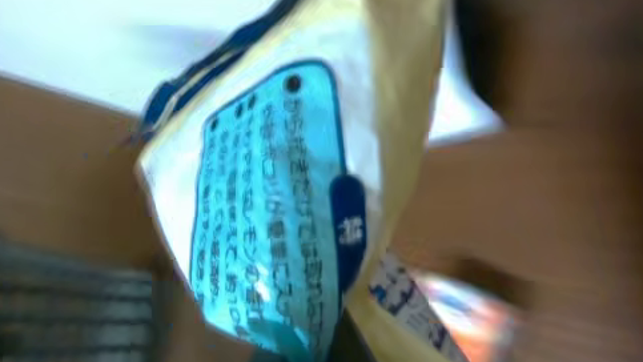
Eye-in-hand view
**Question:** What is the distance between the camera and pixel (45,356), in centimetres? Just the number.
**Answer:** 52.6

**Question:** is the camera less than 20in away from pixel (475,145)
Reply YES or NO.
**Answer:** YES.

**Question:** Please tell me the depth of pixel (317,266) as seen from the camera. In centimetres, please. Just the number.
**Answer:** 7.4

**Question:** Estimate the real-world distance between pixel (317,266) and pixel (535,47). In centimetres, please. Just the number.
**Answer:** 26.8

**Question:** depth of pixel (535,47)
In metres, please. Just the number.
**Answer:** 0.281

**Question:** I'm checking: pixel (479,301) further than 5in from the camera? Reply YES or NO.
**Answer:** YES.

